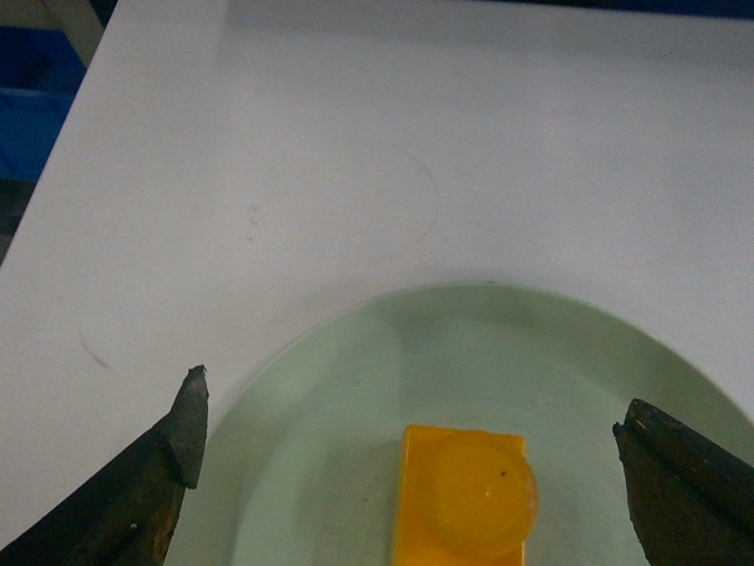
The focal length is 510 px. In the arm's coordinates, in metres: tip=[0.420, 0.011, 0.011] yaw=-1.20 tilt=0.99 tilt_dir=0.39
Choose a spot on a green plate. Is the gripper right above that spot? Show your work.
Green plate: pixel (316, 416)
Where the gripper would land: (401, 474)
Error right in the image: about -0.026 m
Error up in the image: about 0.018 m
Image right, in the arm's axes = (cos(yaw), sin(yaw)) = (cos(-1.20), sin(-1.20)) = (0.362, -0.932)
Image up, in the arm's axes = (-sin(yaw), cos(yaw)) = (0.932, 0.362)
Move = error right * image right + error up * image up = -0.026 * (0.362, -0.932) + 0.018 * (0.932, 0.362) = (0.007, 0.031) m
Target = tip + move = (0.420, 0.011) + (0.007, 0.031) = (0.427, 0.042) m
Distance to move = sqrt(0.007^2 + 0.031^2) = 0.032 m
Lined up (within 0.02 m)? 0.032 >= 0.02, so no
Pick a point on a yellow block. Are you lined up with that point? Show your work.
Yellow block: pixel (464, 528)
Where the gripper would land: (401, 474)
Error right in the image: about 0.011 m
Error up in the image: about -0.019 m
Image right, in the arm's axes = (cos(yaw), sin(yaw)) = (cos(-1.20), sin(-1.20)) = (0.362, -0.932)
Image up, in the arm's axes = (-sin(yaw), cos(yaw)) = (0.932, 0.362)
Move = error right * image right + error up * image up = 0.011 * (0.362, -0.932) + (-0.019) * (0.932, 0.362) = (-0.014, -0.017) m
Target = tip + move = (0.420, 0.011) + (-0.014, -0.017) = (0.406, -0.006) m
Distance to move = sqrt((-0.014)^2 + (-0.017)^2) = 0.022 m
Lined up (within 0.02 m)? 0.022 >= 0.02, so no
